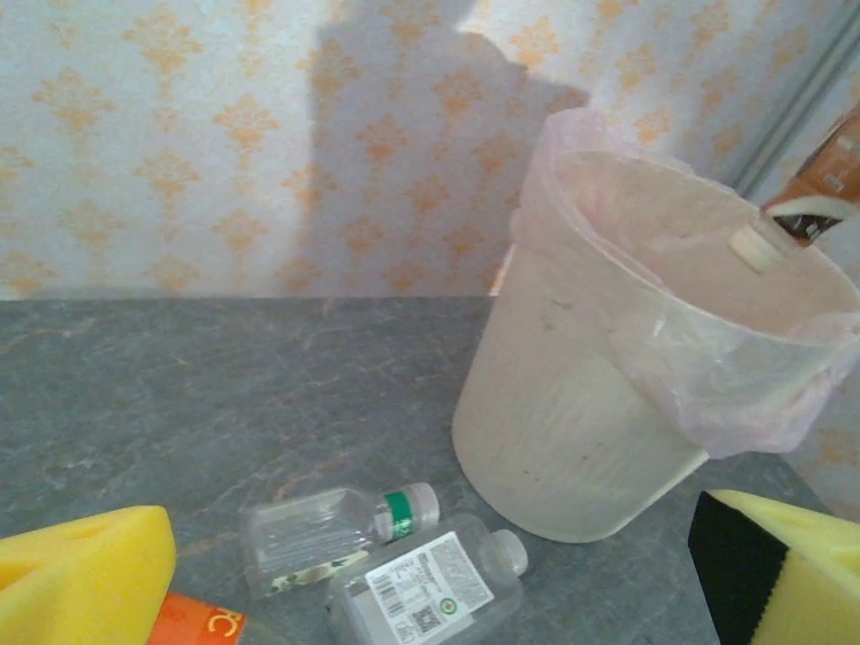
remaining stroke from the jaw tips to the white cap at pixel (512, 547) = 25.1 cm
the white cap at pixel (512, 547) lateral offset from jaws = right 7.1 cm
